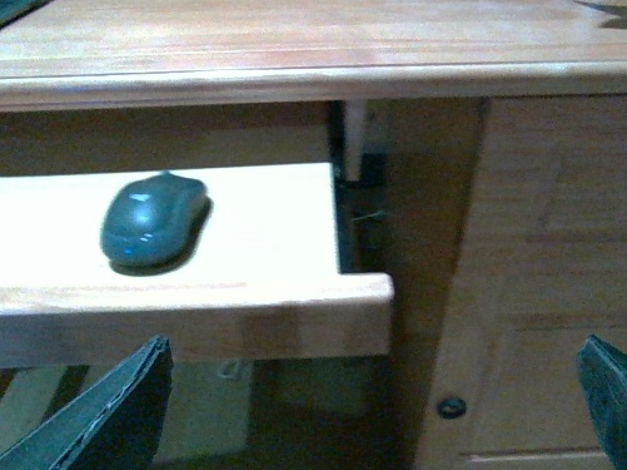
| shallower of the pull-out shelf at pixel (255, 301) and the mouse at pixel (155, 219) | the pull-out shelf |
| true width of the mouse at pixel (155, 219) | 5 centimetres |
| 3D dist the mouse at pixel (155, 219) to the pull-out shelf at pixel (255, 301) | 9 centimetres |
